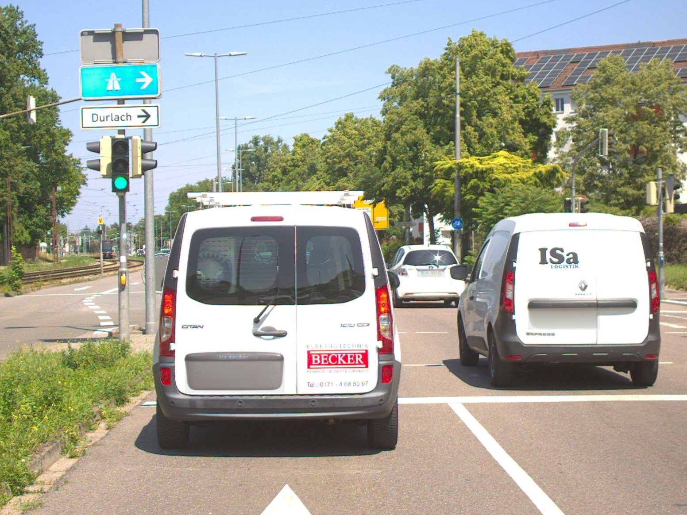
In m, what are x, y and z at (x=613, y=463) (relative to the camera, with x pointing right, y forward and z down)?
(1.88, 10.63, 1.43)

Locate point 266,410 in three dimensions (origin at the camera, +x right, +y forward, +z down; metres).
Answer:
(-0.51, 10.11, 1.02)

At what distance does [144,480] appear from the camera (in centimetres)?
981

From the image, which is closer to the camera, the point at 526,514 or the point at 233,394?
the point at 526,514

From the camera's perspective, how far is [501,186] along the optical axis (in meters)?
75.4

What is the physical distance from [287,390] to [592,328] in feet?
17.7

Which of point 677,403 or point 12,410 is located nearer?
point 12,410

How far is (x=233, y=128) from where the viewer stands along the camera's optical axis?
57025 millimetres

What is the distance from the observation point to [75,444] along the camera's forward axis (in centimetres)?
1093

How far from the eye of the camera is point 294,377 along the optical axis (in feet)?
33.3

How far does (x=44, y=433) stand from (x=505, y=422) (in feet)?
13.7

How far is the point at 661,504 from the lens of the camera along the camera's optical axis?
9.21 meters

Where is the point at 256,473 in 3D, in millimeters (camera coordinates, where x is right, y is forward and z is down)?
(-576, 10030, 1421)

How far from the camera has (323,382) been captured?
1018 centimetres

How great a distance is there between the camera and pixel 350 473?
9.97m

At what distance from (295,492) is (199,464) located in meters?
1.35

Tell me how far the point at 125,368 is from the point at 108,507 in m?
6.91

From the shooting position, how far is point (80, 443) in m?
11.1

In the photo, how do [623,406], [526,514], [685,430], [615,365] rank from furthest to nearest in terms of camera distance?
[615,365] → [623,406] → [685,430] → [526,514]

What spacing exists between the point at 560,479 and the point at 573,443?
172 centimetres

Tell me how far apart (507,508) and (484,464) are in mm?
1610

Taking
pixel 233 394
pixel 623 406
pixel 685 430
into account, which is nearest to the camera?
pixel 233 394

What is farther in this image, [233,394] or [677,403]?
[677,403]
